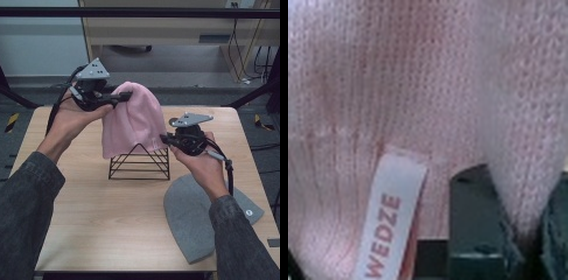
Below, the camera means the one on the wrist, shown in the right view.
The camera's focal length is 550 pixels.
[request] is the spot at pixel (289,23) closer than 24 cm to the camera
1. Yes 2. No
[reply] 1. Yes
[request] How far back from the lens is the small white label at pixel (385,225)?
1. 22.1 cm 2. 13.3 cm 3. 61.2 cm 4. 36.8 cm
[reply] 2. 13.3 cm
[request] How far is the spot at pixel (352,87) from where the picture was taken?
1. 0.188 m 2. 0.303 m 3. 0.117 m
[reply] 3. 0.117 m
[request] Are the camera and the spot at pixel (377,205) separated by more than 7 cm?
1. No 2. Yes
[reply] 2. Yes
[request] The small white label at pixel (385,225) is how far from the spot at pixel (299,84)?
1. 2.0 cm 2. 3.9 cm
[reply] 2. 3.9 cm
